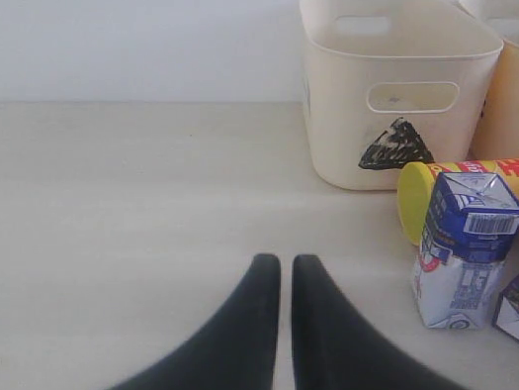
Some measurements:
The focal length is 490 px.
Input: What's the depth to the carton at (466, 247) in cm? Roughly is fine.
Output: 31
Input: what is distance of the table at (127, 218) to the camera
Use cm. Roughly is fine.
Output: 46
